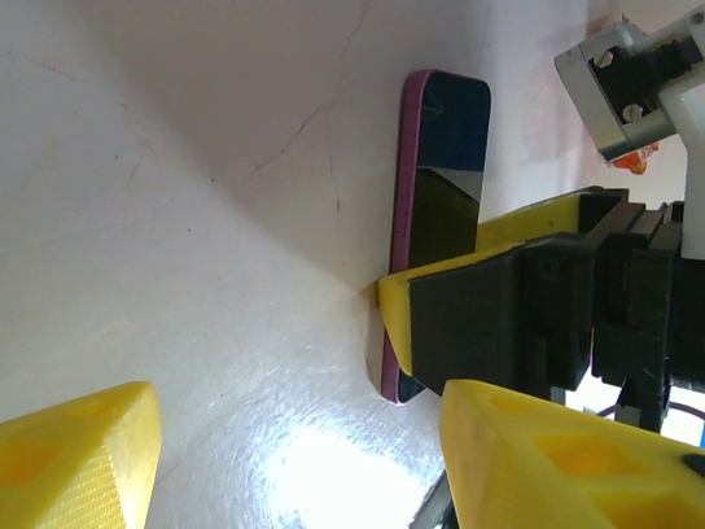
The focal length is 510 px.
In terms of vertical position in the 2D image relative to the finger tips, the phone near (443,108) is further up.
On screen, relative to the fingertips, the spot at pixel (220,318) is higher.
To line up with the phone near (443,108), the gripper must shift right.
